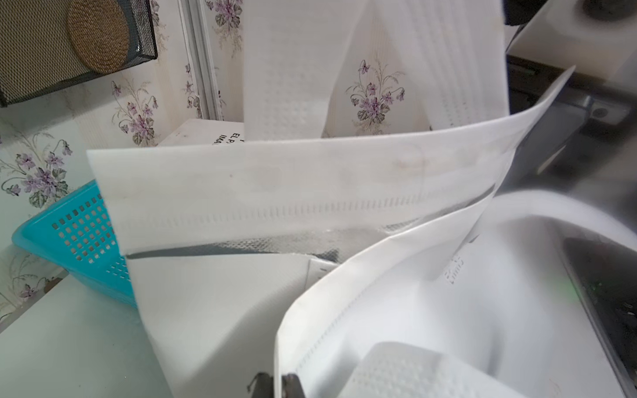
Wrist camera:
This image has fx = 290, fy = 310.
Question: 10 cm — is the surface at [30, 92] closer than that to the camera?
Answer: no

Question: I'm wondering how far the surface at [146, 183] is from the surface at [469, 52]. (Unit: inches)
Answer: 4.5 in

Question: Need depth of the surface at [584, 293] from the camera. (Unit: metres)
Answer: 0.433 m

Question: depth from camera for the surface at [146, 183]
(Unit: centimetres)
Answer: 8.0 cm

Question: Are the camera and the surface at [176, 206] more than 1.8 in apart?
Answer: yes

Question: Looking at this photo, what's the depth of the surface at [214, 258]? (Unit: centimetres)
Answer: 9.7 cm

